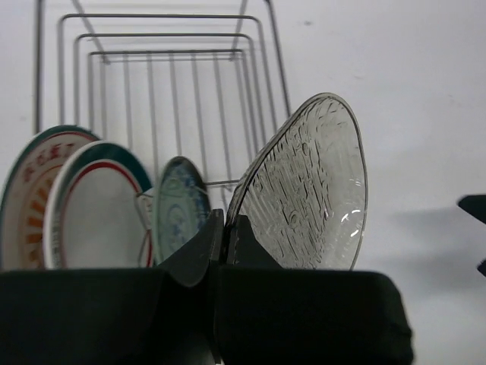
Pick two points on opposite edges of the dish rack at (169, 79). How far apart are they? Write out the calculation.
Real span ≈ 34.8 cm
Edge pixels: (35, 105), (289, 105)
Span in the image = 289 − 35 = 254 px
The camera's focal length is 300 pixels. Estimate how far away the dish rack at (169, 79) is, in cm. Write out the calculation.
Depth = focal length × real span ÷ span in the image = 300 × 34.8 ÷ 254 = 41.1 cm
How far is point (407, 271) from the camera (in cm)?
42.2
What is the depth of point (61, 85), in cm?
39.9
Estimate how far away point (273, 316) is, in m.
0.03
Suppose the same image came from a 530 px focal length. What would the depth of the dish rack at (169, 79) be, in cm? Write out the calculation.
Depth = focal length × real span ÷ span in the image = 530 × 34.8 ÷ 254 = 72.6 cm
